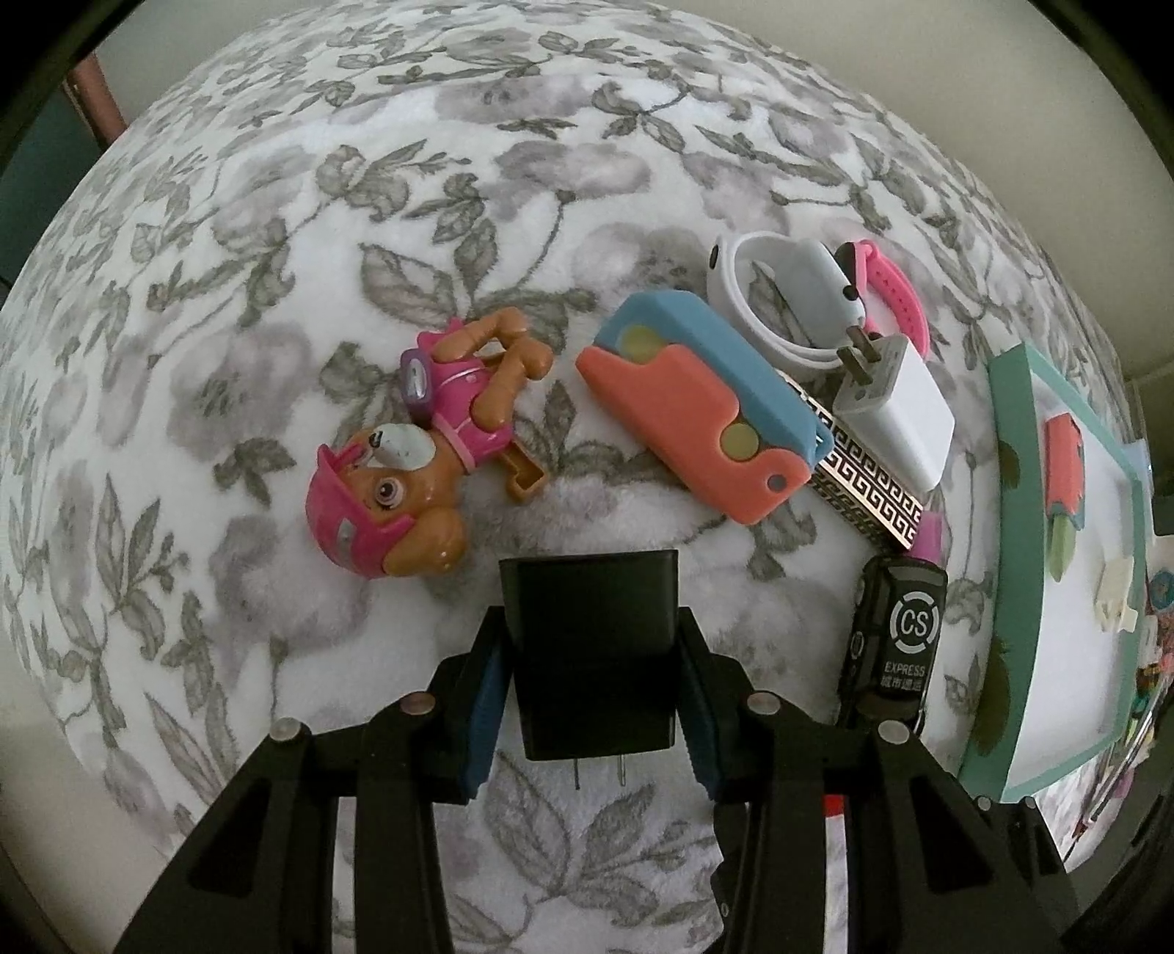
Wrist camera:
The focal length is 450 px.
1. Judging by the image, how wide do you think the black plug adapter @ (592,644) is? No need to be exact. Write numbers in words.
four centimetres
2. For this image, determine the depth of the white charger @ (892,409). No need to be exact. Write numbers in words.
eleven centimetres
